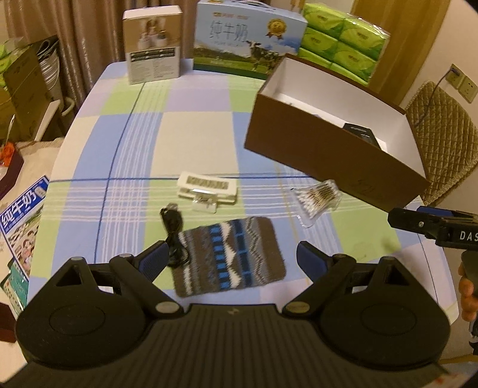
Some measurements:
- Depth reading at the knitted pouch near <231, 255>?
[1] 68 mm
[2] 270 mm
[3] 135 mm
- [2]
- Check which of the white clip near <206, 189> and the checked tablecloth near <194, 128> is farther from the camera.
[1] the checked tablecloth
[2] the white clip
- [1]
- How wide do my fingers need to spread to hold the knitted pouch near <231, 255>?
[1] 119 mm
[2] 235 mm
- [1]
